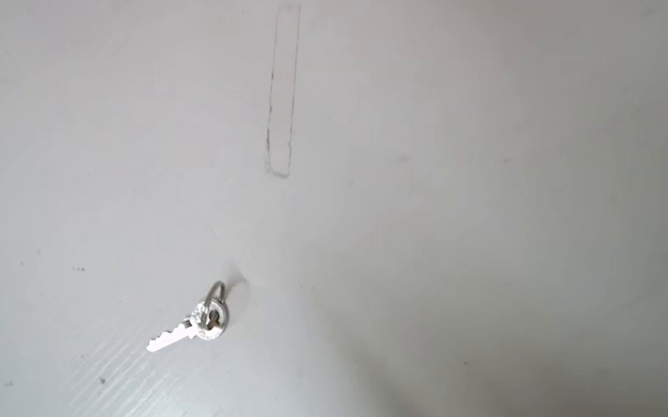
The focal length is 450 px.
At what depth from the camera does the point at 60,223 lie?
0.22 meters

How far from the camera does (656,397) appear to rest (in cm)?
16.8

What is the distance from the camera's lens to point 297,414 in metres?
0.18

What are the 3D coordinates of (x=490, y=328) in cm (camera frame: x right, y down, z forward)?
(5.4, 4.1, 17.9)

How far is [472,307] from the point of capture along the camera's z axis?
0.18 metres

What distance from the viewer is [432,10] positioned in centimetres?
22.5

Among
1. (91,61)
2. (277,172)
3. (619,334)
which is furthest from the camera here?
(91,61)

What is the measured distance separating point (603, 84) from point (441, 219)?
0.256 feet

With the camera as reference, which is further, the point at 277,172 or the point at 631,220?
the point at 277,172

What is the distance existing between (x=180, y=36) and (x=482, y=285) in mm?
193

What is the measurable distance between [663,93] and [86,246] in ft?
0.83

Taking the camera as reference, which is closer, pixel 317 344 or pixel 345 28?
pixel 317 344

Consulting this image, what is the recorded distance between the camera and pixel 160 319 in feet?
0.64

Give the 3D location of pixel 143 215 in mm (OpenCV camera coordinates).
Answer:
(-96, 3, 213)

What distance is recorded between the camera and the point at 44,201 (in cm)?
22.4

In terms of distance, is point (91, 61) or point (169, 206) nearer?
point (169, 206)

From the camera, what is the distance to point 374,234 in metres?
0.20

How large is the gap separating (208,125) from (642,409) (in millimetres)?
196

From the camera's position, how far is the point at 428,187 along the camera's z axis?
19.9cm

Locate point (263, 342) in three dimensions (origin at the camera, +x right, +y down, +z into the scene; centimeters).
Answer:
(-3.0, 5.3, 18.7)

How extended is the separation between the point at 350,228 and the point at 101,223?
0.13 metres

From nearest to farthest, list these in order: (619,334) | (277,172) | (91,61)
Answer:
1. (619,334)
2. (277,172)
3. (91,61)
